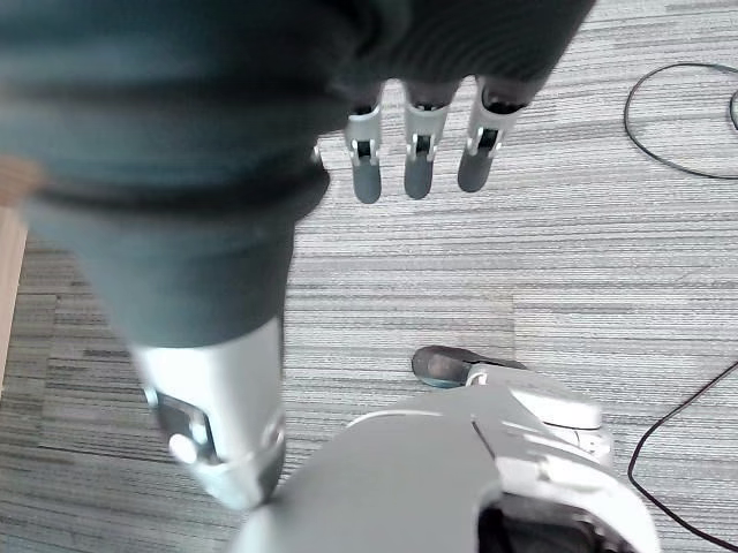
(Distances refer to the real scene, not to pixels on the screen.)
Q1. How long would a straight line from pixel column 542, row 249 to pixel column 634, row 127 be?
A1. 238 mm

Q2. Quick check: how far is pixel column 375, row 439 from pixel column 644, row 288?
A2. 583 mm

Q3. Of pixel column 634, row 127 and pixel column 375, row 439, which sits deeper in the scene?
A3. Pixel column 634, row 127

Q4. what depth is pixel column 644, row 288 at
A4. 524 mm

Q5. How far apart, point to point, are pixel column 509, row 415 and pixel column 200, row 532?
A5. 639 mm

Q6. Who is nearer to the camera, pixel column 599, row 519 or pixel column 200, row 532?
A6. Pixel column 599, row 519

Q7. From where the camera stands, is pixel column 509, row 415 or pixel column 542, row 249 closer?
A7. Pixel column 509, row 415

